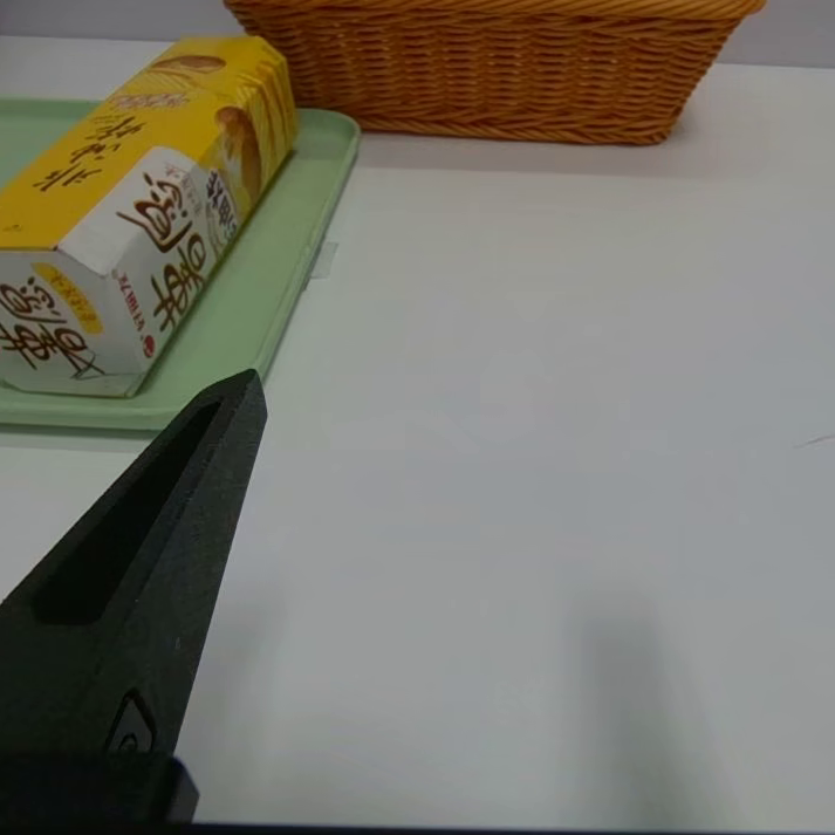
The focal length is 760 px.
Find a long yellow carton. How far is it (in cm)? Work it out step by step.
Pixel: (118, 205)
Edges: (64, 134), (200, 294)
Apparent size = sqrt((200 - 64)^2 + (294 - 134)^2) = 210 px
Real size ≈ 7.6 cm
Distance from the camera = focal length * real size / apparent size = 760 * 7.6 / 210 = 27.5 cm
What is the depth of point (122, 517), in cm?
8.7
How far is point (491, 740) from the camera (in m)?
0.19
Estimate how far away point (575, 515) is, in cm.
24.1
